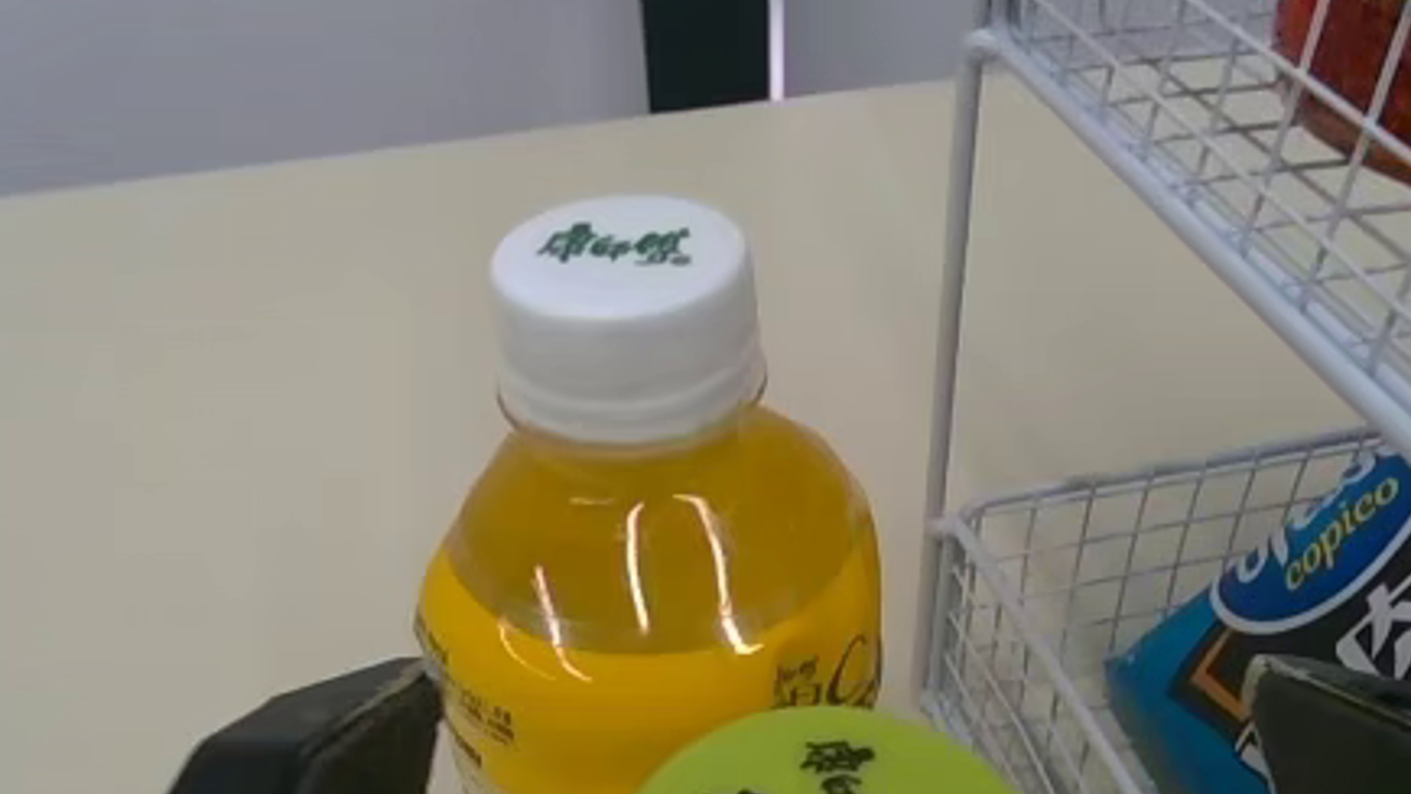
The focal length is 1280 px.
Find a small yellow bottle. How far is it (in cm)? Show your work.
Location: (655, 574)
Edges: (421, 639), (869, 518)
Apparent size = √((869 − 421)² + (639 − 518)²) = 464 px
True size ≈ 5.8 cm
Depth = focal length × true size / apparent size = 1280 × 5.8 / 464 = 16.0 cm
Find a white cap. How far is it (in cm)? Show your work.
Location: (625, 291)
Edges: (499, 329), (755, 309)
Apparent size = √((755 − 499)² + (329 − 309)²) = 257 px
True size ≈ 2.8 cm
Depth = focal length × true size / apparent size = 1280 × 2.8 / 257 = 13.9 cm
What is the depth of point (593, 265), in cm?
13.7
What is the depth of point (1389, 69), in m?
0.14
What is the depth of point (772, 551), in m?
0.15
